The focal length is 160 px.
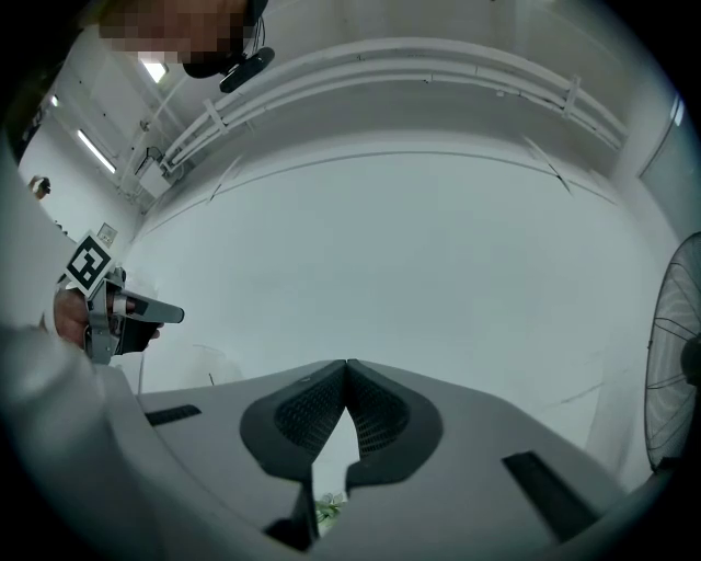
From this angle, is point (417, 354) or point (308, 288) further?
point (308, 288)

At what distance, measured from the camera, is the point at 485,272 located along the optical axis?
422mm

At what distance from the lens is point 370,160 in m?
0.791

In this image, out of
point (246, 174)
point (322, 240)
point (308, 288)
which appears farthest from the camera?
point (246, 174)

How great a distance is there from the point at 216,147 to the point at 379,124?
100.67 inches

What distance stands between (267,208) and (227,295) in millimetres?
484

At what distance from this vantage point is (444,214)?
1.782ft

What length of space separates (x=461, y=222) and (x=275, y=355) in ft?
2.498

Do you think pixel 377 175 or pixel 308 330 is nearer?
pixel 308 330

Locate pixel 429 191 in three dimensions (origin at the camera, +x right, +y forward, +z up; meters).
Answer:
(0.334, 0.607, 0.361)

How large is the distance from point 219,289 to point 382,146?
3.825ft

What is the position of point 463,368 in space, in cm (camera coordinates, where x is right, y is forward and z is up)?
(28.4, 33.4, -22.7)

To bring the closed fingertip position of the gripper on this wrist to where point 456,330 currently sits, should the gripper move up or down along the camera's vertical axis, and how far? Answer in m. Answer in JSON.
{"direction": "down", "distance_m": 0.085}

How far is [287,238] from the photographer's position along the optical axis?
2.127 feet

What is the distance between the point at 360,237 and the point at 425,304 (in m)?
0.308

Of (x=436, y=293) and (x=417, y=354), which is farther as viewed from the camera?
(x=436, y=293)

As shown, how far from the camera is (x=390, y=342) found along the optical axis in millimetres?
404

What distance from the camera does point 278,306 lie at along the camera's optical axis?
51.8cm

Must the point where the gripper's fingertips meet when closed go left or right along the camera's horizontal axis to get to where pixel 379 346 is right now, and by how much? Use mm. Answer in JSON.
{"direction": "right", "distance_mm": 83}

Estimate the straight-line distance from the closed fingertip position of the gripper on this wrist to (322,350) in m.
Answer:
0.361

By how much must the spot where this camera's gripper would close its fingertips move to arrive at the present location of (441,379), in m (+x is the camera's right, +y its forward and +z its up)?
(0.232, 0.230, -0.197)

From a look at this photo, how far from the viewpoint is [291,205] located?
745mm

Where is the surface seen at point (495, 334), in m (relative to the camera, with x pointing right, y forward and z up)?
(0.389, 0.345, -0.153)

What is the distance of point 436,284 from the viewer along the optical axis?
443mm

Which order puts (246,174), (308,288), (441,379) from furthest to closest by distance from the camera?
(246,174) → (308,288) → (441,379)

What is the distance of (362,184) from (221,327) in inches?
33.41

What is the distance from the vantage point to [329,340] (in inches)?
17.29
